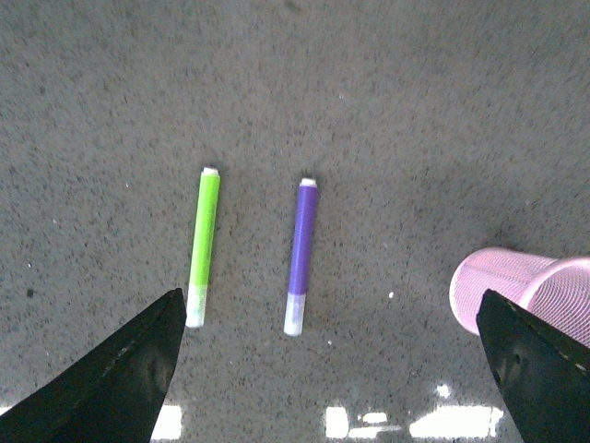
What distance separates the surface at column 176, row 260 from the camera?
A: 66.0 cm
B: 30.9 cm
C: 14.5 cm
B
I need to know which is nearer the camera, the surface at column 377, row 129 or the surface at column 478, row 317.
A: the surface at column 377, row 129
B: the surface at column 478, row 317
B
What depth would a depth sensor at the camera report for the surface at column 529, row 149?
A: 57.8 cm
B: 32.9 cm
B
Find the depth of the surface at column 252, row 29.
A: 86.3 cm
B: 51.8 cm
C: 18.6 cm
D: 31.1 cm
D
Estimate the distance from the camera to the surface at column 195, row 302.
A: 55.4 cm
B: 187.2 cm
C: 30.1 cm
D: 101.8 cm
C
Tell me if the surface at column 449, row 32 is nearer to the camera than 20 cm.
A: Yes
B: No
B
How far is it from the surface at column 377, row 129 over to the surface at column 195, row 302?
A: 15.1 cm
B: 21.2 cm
B
